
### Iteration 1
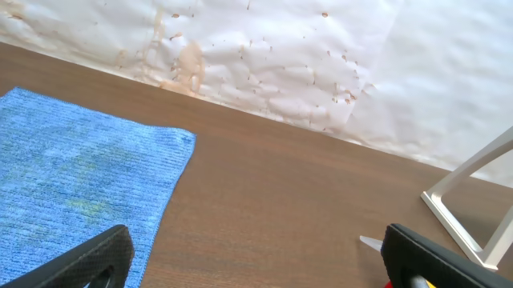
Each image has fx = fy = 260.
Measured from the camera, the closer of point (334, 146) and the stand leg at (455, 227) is the stand leg at (455, 227).
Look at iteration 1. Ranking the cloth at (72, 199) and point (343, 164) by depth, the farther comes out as point (343, 164).

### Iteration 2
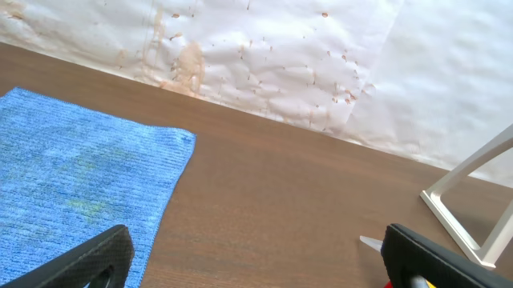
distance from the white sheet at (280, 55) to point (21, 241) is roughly 20.3 inches
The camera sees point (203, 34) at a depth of 21.7 inches.
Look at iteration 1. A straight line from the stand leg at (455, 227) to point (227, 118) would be 18.4 inches long.
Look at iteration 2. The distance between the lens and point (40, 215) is 10.1 inches.

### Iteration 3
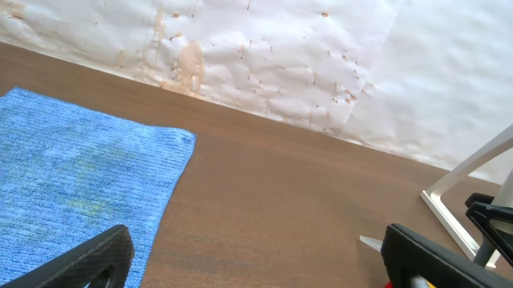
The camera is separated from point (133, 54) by 22.3 inches.
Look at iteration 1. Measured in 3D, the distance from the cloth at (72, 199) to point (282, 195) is 10.7 inches.
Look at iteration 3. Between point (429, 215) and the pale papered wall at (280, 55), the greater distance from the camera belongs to the pale papered wall at (280, 55).

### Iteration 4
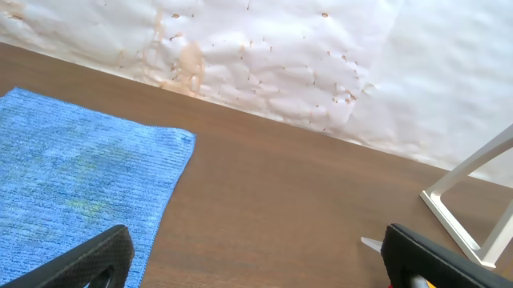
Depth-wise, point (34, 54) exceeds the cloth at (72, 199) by 10.7 inches.
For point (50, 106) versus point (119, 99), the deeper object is point (119, 99).
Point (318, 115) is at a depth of 24.8 inches.

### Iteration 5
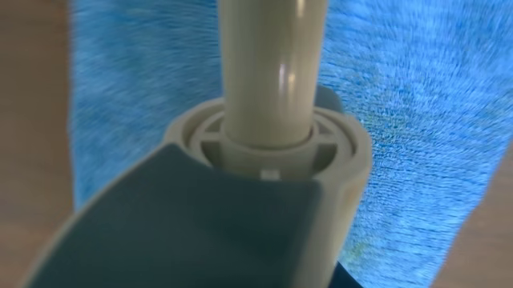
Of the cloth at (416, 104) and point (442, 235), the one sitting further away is point (442, 235).
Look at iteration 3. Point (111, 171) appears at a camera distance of 13.1 inches.
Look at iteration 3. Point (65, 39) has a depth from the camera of 21.7 inches.
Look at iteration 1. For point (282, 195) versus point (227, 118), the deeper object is point (227, 118).
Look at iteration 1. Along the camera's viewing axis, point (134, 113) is 18.5 inches out.
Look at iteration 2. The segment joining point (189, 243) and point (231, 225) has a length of 2.3 inches.
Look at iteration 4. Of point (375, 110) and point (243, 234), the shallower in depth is point (243, 234).
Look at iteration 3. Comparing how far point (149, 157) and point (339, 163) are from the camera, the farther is point (339, 163).
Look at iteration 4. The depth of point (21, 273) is 8.3 inches.
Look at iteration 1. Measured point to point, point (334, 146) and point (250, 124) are 7.9 inches apart.
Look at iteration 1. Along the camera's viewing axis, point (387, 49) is 22.2 inches out.
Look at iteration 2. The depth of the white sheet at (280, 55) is 22.4 inches.
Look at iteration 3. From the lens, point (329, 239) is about 13.7 inches away.
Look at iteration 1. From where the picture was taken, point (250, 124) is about 22.5 inches away.
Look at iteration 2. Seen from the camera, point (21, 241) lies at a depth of 9.1 inches.
